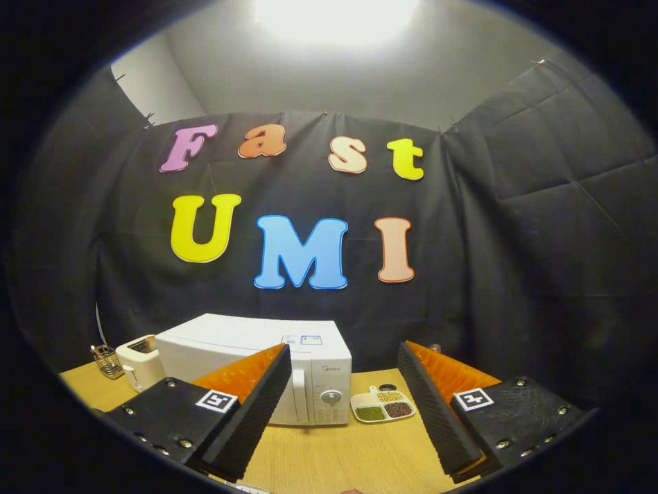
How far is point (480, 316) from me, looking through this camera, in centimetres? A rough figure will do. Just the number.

64

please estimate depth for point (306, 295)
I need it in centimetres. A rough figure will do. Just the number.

81

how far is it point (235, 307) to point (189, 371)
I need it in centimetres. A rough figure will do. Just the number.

47

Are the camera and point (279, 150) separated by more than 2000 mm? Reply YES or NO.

NO.

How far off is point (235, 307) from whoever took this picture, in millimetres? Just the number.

775

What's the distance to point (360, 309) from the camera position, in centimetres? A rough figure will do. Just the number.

81

